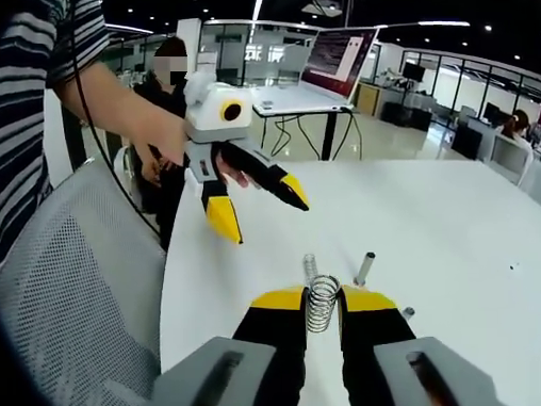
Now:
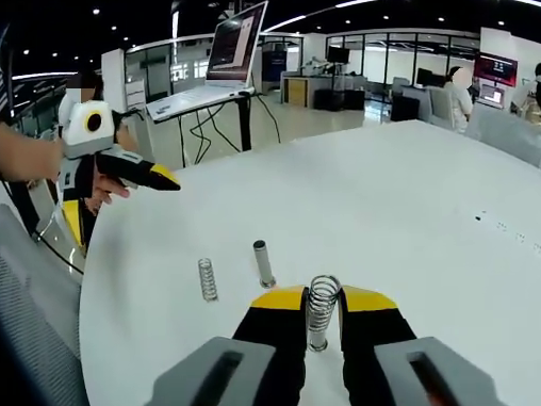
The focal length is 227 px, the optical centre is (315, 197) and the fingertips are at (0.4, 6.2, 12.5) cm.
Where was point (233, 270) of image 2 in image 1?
[333, 268]
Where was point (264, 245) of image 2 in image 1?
[373, 256]
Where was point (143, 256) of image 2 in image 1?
[247, 241]
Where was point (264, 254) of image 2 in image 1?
[369, 263]
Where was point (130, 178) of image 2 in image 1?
[255, 175]
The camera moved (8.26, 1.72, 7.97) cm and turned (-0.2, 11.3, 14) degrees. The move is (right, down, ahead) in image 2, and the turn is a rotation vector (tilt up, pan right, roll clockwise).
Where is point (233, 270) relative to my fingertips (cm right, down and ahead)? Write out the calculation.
Same point in image 1: (333, 268)
Lens distortion: too large to triangulate
Depth by eye ~ 24.1 cm
Right of the camera ~ -9.5 cm
Down from the camera ~ 8.4 cm
From the fingertips = (right, down, depth) - fingertips = (-9.5, 8.4, 24.1) - (0.4, 6.2, 12.5) = (-9.9, 2.2, 11.6) cm
Would closing now pinch that exact spot? no
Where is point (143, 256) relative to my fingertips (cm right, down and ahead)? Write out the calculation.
Same point in image 1: (247, 241)
Lens distortion: too large to triangulate
Depth by eye ~ 23.8 cm
Right of the camera ~ -23.9 cm
Down from the camera ~ 8.2 cm
From the fingertips = (right, down, depth) - fingertips = (-23.9, 8.2, 23.8) - (0.4, 6.2, 12.5) = (-24.3, 2.0, 11.3) cm
Would closing now pinch that exact spot? no
